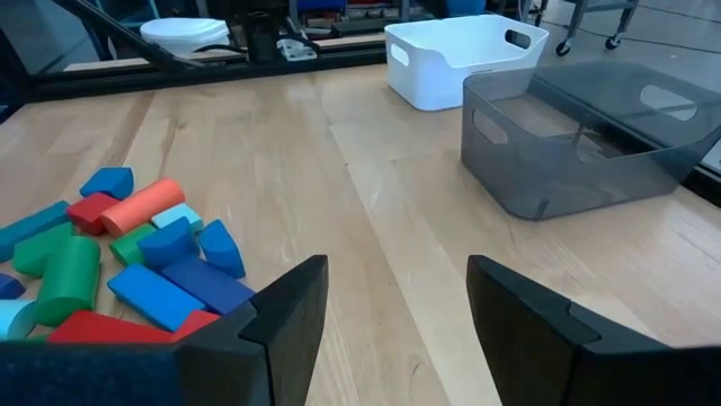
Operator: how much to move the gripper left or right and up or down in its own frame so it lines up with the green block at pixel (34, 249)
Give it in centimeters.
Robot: left by 25.6 and down by 7.1
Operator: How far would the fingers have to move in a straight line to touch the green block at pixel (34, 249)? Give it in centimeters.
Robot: 30.3
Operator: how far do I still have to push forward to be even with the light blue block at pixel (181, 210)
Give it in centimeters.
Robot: 18.9
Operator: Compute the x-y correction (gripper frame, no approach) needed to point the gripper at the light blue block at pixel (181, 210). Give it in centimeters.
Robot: left by 16.3 and down by 5.7
